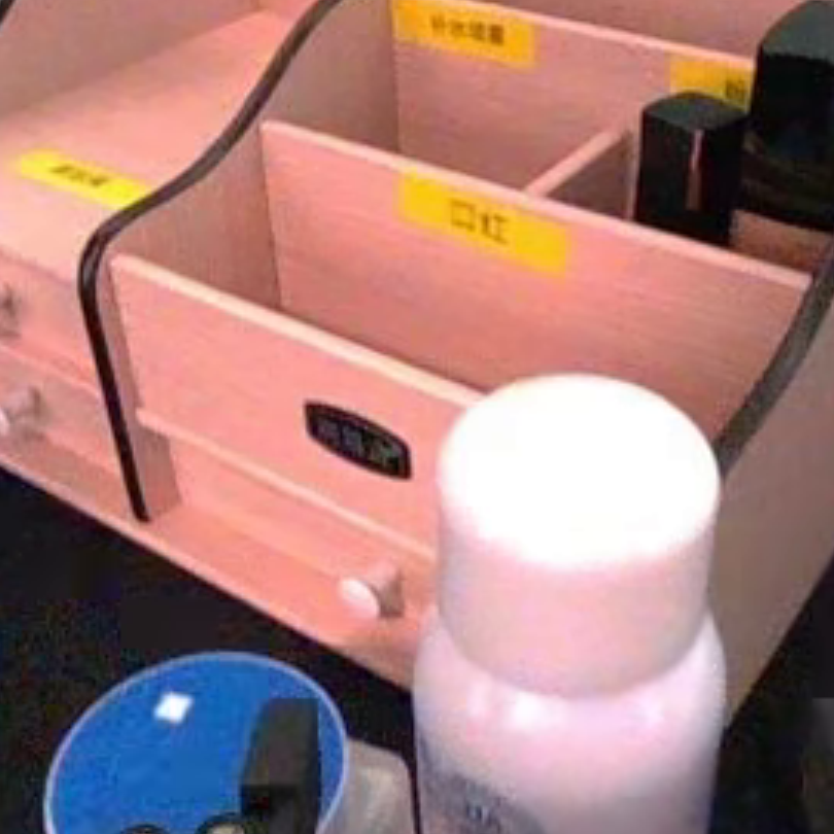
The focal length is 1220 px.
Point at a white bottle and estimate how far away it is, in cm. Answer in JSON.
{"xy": [566, 678], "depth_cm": 14.5}
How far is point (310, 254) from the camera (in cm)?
33.9
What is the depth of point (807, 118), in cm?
25.9
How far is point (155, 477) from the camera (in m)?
0.34
